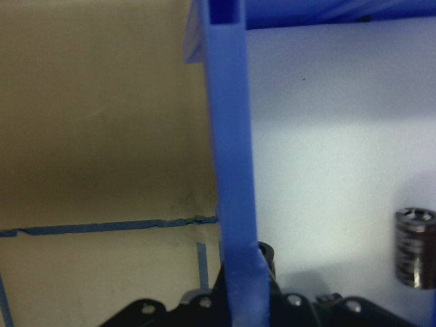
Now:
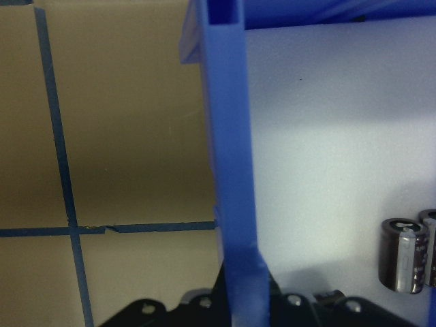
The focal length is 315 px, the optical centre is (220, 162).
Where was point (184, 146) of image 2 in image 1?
[91, 146]
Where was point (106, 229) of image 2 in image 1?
[18, 232]
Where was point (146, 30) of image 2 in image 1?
[42, 32]
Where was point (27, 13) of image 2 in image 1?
out of view
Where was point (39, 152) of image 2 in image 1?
out of view
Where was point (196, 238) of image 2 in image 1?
[110, 239]
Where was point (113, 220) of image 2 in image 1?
[24, 223]
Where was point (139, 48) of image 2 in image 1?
[36, 49]
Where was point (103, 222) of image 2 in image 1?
[14, 225]
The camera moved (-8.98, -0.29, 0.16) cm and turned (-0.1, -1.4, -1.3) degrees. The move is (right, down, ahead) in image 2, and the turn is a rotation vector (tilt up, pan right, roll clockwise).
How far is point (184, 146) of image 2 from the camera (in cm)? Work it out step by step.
Match in image 1: (91, 146)
Lens distortion: small
Without the rotation = (91, 146) rotated by (0.1, 1.4, 1.3) degrees = (100, 143)
Shift in x = 100 − 184 = -84 px
Pixels from centre = 100 − 220 = -120 px
Depth = (focal length × move right − pixels from centre × move ahead) ÷ shift = (315 × (-8.98) − (-120) × 0.16) ÷ (-84) = (-2828.7 − (-19.2)) ÷ (-84) = -2809.5 ÷ (-84) = 33.4 cm
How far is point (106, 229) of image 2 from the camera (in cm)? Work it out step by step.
Match in image 1: (18, 232)
Lens distortion: small
Without the rotation = (18, 232) rotated by (0.1, 1.4, 1.3) degrees = (27, 226)
Shift in x = 27 − 106 = -79 px
Pixels from centre = 27 − 220 = -193 px
Depth = (focal length × move right − pixels from centre × move ahead) ÷ shift = (315 × (-8.98) − (-193) × 0.16) ÷ (-79) = (-2828.7 − (-30.88)) ÷ (-79) = -2797.82 ÷ (-79) = 35.4 cm
